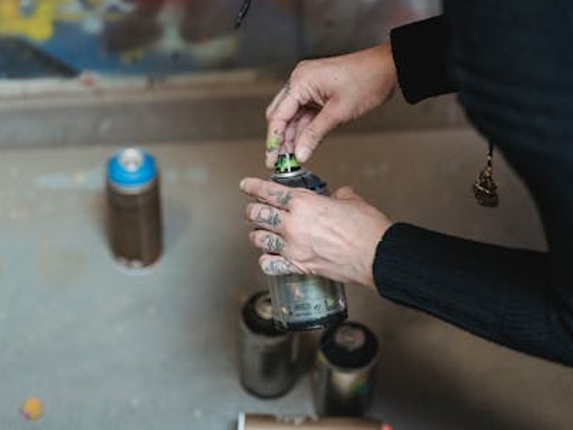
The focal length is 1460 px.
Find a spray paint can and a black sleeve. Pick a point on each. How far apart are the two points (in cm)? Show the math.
Spray paint can: pixel (298, 287), depth ≈ 149.5 cm
Black sleeve: pixel (421, 58), depth ≈ 149.9 cm
Difference across the image ≈ 26.6 cm
Depth difference = 149.9 − 149.5 = 0.4 cm
Straight-line distance = √(difference across the image² + depth difference²) = √(26.6² + 0.4²) = 26.6 cm
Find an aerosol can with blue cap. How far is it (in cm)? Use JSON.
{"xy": [134, 207], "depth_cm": 181.0}
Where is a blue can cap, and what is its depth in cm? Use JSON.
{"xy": [131, 169], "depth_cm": 177.4}
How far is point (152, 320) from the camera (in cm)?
182.1
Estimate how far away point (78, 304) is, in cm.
183.8
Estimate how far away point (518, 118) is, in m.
1.21
